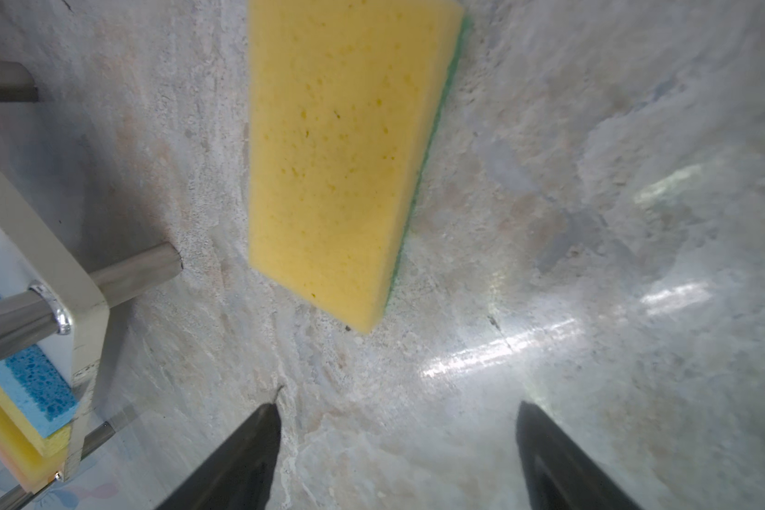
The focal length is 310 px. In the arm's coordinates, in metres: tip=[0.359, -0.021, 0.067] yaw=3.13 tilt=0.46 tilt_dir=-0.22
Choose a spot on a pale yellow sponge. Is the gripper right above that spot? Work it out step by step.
Pale yellow sponge: pixel (352, 42)
Spot straight below the gripper: (447, 320)
Gap right in the image ≈ -0.029 m
Gap up in the image ≈ 0.101 m
Image right, in the arm's axes = (cos(yaw), sin(yaw)) = (cos(3.13), sin(3.13)) = (-1.000, 0.012)
Image up, in the arm's axes = (-sin(yaw), cos(yaw)) = (-0.012, -1.000)
Move = gap right * image right + gap up * image up = -0.029 * (-1.000, 0.012) + 0.101 * (-0.012, -1.000) = (0.028, -0.101) m
Target = tip + move = (0.359, -0.021) + (0.028, -0.101) = (0.387, -0.122) m
Distance to move = sqrt(0.028^2 + (-0.101)^2) = 0.105 m
Lined up (within 0.02 m)? 0.105 >= 0.02, so no
